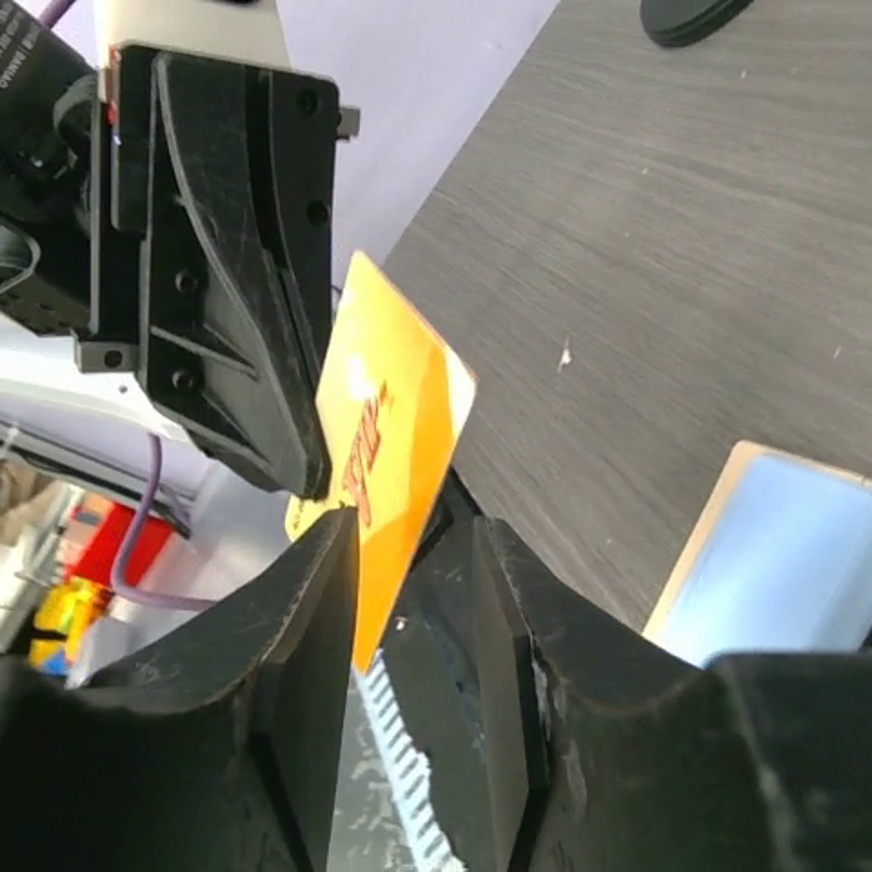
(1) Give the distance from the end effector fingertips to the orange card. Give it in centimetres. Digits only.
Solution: 3.2
